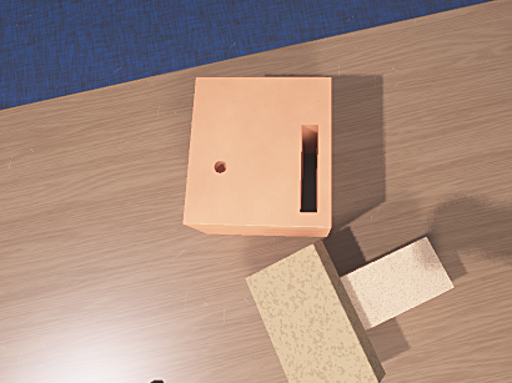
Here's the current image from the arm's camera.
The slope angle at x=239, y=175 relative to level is 0°.
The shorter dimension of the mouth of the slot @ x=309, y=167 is 0.013 metres.
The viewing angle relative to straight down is 13°.
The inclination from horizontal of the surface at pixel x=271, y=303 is 28°.
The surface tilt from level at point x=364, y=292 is 0°.
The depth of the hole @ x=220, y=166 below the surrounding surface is 0.010 metres.
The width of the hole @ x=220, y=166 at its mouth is 0.010 metres.
